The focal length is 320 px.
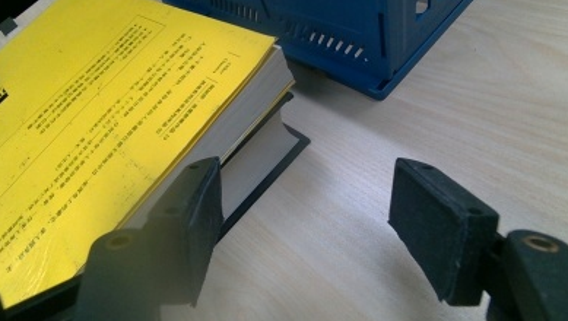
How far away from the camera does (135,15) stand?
6.83 inches

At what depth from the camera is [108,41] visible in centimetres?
17.0

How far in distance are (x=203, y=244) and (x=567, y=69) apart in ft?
0.57

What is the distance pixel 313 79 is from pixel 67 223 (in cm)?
14.1

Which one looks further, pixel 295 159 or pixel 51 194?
pixel 295 159

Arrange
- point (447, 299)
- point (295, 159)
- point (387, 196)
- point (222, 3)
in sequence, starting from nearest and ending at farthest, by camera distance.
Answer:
point (447, 299) → point (387, 196) → point (295, 159) → point (222, 3)

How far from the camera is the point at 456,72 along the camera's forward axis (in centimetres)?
16.1

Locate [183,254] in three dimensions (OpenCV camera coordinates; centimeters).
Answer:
(-2.2, 2.1, 6.9)

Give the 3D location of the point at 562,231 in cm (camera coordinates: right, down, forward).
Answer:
(10.0, 2.5, 11.5)

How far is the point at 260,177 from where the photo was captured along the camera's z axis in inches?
6.32

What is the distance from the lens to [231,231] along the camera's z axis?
15.5cm

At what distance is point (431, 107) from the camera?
15.5 cm

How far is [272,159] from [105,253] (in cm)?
10.5

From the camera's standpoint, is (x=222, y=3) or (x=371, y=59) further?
(x=222, y=3)

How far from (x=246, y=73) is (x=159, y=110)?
0.04 meters

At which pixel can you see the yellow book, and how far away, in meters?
(92, 108), 0.144 meters

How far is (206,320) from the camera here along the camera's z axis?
13.7 cm

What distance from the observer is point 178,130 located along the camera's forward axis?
0.379ft
